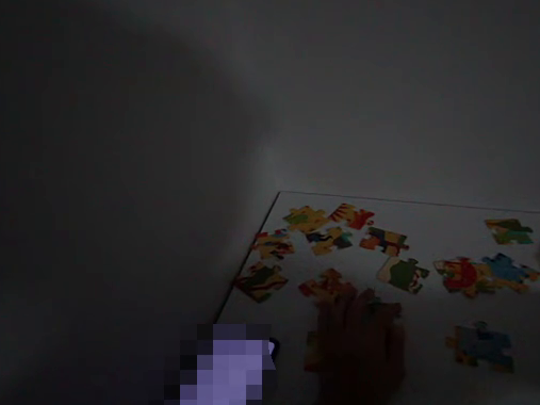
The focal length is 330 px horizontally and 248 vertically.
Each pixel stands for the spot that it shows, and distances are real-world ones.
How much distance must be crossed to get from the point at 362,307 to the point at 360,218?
0.671 feet

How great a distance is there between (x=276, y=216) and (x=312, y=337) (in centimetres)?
25.1

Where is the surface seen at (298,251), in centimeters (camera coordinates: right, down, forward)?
(4.3, 9.5, 48.2)

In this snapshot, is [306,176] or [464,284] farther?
[306,176]

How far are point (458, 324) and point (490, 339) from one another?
3.7cm

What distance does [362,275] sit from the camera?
0.430 m

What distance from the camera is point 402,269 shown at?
1.406ft

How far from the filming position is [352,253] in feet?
1.517

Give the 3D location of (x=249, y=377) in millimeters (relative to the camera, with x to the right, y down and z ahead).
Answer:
(-23, 281, 406)

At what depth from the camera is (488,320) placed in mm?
357

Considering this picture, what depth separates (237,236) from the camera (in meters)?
0.474

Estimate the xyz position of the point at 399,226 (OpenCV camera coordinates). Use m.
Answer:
(0.204, 0.050, 0.495)

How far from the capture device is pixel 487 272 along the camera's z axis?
0.404 meters

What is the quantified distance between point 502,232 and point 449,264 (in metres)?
0.121

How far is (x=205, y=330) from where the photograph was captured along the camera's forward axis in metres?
0.439

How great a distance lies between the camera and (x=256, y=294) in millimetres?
444

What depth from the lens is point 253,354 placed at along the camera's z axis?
0.406 metres

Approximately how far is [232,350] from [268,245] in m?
0.184

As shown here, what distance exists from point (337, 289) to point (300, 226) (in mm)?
148
